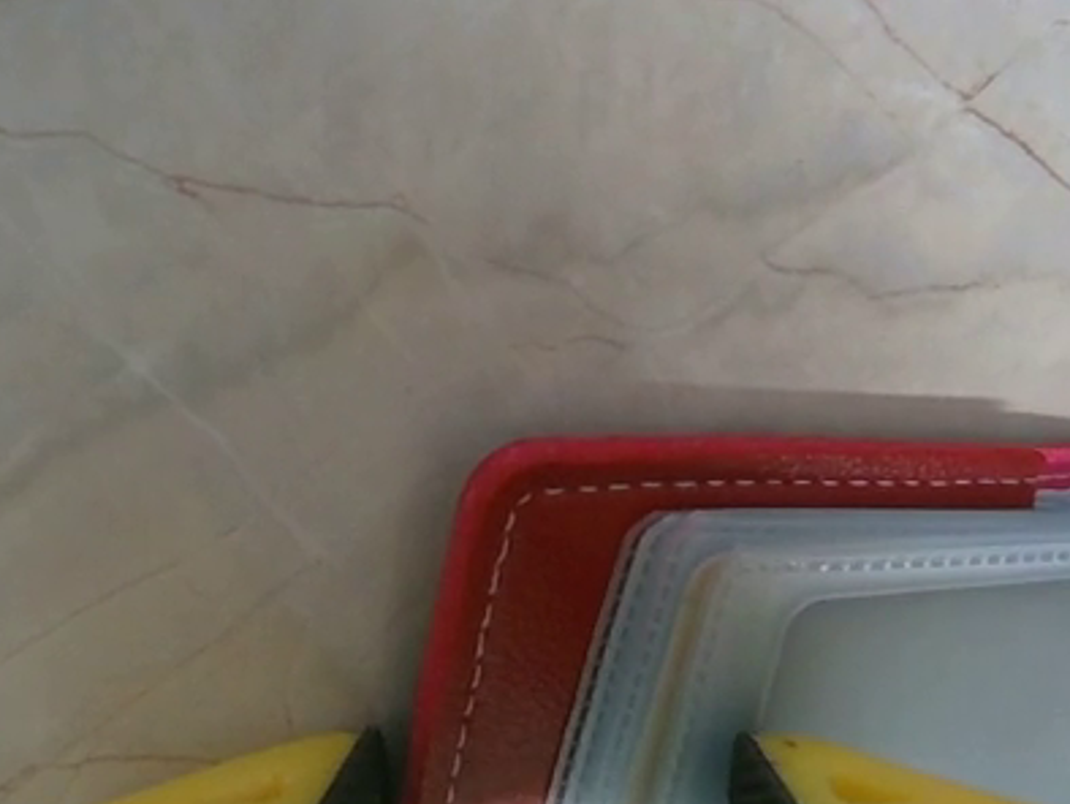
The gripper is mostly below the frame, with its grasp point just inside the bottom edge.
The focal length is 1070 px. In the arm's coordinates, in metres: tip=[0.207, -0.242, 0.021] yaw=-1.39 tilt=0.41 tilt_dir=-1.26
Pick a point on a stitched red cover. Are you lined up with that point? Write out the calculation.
Stitched red cover: pixel (549, 512)
Where the gripper would land: (558, 790)
Gap right in the picture ≈ 0.001 m
Gap up in the picture ≈ 0.026 m
Picture right, in the arm's axes = (cos(yaw), sin(yaw)) = (cos(-1.39), sin(-1.39)) = (0.180, -0.984)
Picture up, in the arm's axes = (-sin(yaw), cos(yaw)) = (0.984, 0.180)
Move = gap right × picture right + gap up × picture up = 0.001 × (0.180, -0.984) + 0.026 × (0.984, 0.180) = (0.026, 0.004) m
New position = tip + move = (0.207, -0.242) + (0.026, 0.004) = (0.233, -0.238) m
Length of the move = √(0.026² + 0.004²) = 0.026 m
Lined up (within 0.02 m)? 0.026 ≥ 0.02, so no
